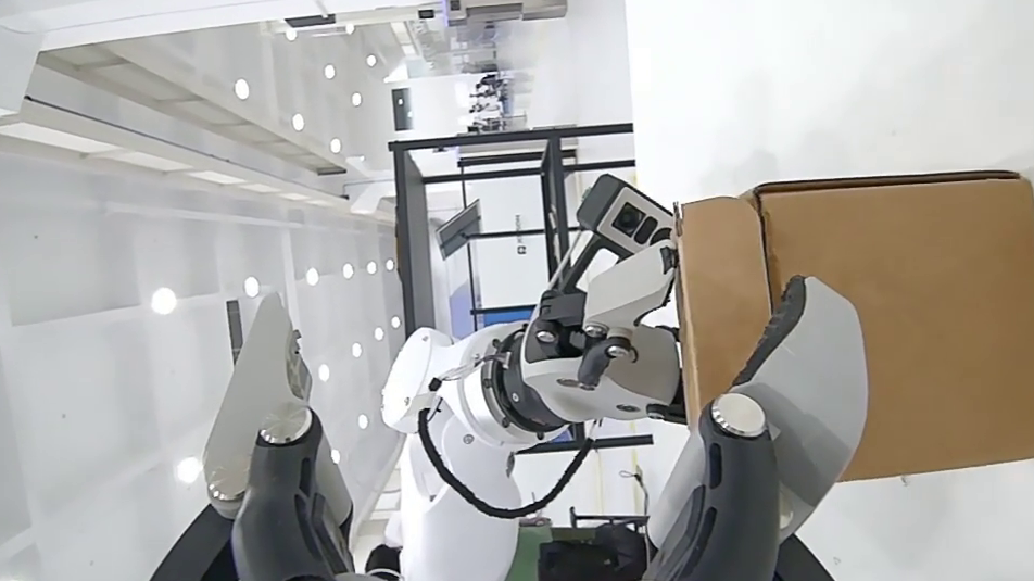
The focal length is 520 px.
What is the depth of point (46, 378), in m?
3.607
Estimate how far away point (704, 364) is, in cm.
15.0
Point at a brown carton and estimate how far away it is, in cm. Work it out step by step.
Pixel: (940, 265)
Edge pixels: (854, 179), (877, 475)
Size in the image = √((877 - 854)² + (475 - 179)²) = 297 px
True size ≈ 8.4 cm
Depth = focal length · true size / size in the image = 520 · 8.4 / 297 = 14.7 cm
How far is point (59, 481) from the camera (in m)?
3.571
